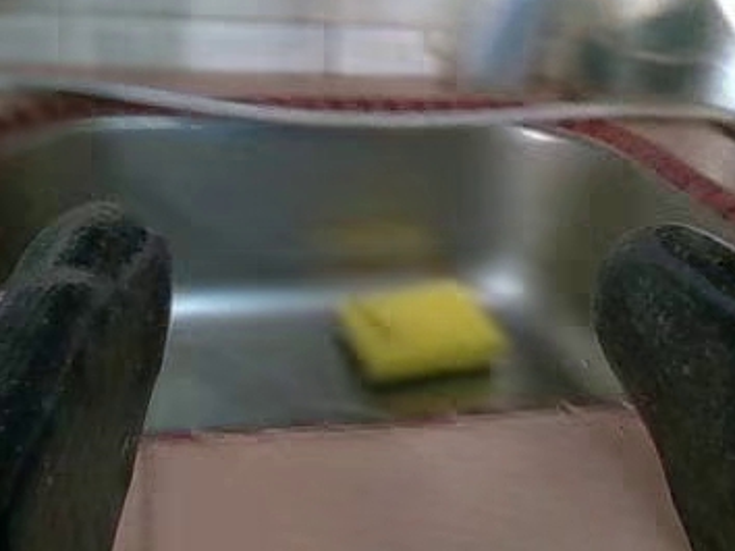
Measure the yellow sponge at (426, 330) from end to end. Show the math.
Actual size ≈ 10.1 cm
Opposite edges: (348, 342), (492, 321)
Apparent size = √((492 − 348)² + (342 − 321)²) = 146 px
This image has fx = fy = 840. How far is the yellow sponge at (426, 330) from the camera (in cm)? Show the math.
Distance from the camera = focal length × actual size / apparent size = 840 × 10.1 / 146 = 58.1 cm
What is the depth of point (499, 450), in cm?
24.4
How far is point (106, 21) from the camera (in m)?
0.59
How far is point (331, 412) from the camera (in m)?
0.51
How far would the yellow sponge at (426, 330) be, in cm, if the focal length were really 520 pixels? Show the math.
Distance from the camera = focal length × actual size / apparent size = 520 × 10.1 / 146 = 36.0 cm
